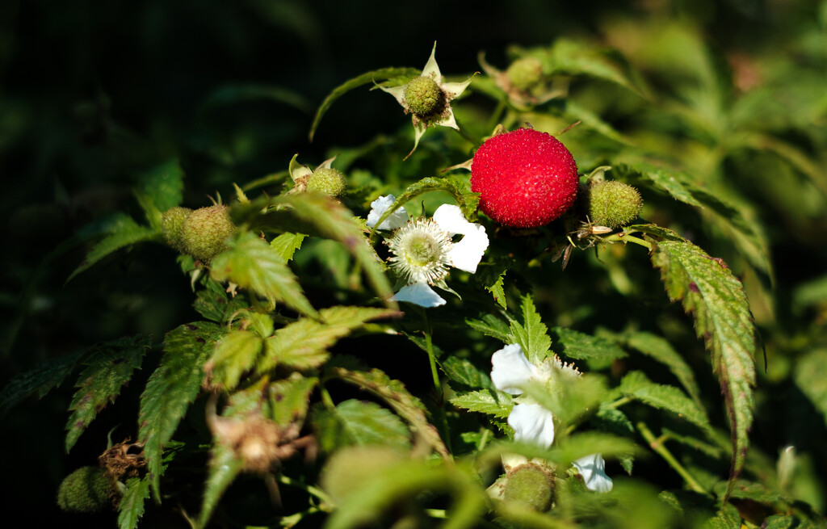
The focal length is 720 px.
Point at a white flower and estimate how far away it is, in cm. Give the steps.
Location: (428, 248)
Opposite edges: (367, 221), (476, 269)
Apparent span = sqrt((476 - 367)^2 + (269 - 221)^2) = 119 px
Actual span ≈ 2.5 cm
Depth = focal length * actual span / apparent span = 720 * 2.5 / 119 = 15.1 cm
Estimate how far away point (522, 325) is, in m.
0.153
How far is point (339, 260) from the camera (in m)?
0.196
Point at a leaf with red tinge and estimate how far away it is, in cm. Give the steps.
Location: (716, 329)
Opposite edges: (686, 243), (728, 493)
Apparent span = sqrt((728 - 686)^2 + (493 - 243)^2) = 254 px
Actual span ≈ 5.1 cm
Depth = focal length * actual span / apparent span = 720 * 5.1 / 254 = 14.5 cm
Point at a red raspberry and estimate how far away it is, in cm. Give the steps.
Location: (524, 178)
Opposite edges: (471, 169), (577, 187)
Apparent span = sqrt((577 - 471)^2 + (187 - 169)^2) = 108 px
Actual span ≈ 2.2 cm
Depth = focal length * actual span / apparent span = 720 * 2.2 / 108 = 14.7 cm
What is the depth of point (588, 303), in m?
0.214
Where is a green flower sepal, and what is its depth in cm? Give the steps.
Location: (428, 98)
Opposite edges: (406, 159), (436, 43)
Apparent span = sqrt((436 - 406)^2 + (159 - 43)^2) = 120 px
Actual span ≈ 2.7 cm
Depth = focal length * actual span / apparent span = 720 * 2.7 / 120 = 16.2 cm
